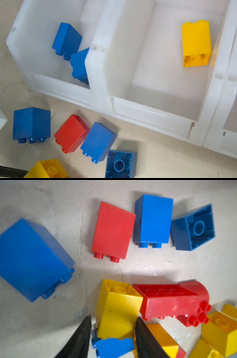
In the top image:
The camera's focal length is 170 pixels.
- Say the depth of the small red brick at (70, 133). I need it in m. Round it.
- 0.24 m
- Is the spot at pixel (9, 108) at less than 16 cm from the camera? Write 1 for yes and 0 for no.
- 0
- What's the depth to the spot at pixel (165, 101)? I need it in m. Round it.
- 0.21 m
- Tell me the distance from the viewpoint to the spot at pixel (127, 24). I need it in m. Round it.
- 0.19 m
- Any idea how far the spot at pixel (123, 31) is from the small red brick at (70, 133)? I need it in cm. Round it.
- 14 cm
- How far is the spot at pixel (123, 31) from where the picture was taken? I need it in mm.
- 190 mm
